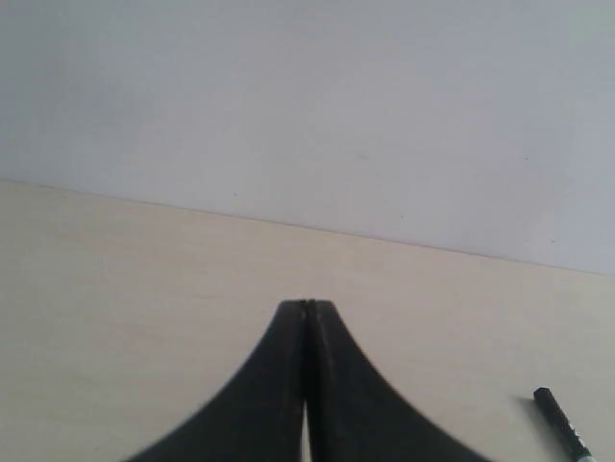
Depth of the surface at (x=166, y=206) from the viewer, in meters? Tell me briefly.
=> It's 0.705 m away.
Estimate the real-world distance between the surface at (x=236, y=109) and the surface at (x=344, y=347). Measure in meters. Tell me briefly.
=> roughly 0.589 m
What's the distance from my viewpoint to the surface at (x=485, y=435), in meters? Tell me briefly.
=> Depth: 0.394 m.
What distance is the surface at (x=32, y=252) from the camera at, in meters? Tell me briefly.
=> Roughly 0.534 m from the viewpoint.
